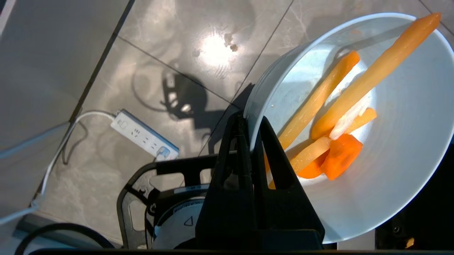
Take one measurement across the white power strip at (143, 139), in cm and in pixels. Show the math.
Real size ≈ 6.2 cm
Endpoints: (139, 146), (152, 129)
Size in the image = √((152 - 139)² + (146 - 129)²) = 21 px
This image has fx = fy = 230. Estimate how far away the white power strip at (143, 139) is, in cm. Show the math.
Depth = focal length · real size / size in the image = 230 · 6.2 / 21 = 67.9 cm
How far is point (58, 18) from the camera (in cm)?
33.3
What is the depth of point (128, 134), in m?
0.667
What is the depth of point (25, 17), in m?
0.274
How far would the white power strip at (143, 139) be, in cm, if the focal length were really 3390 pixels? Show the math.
Depth = focal length · real size / size in the image = 3390 · 6.2 / 21 = 1000.9 cm
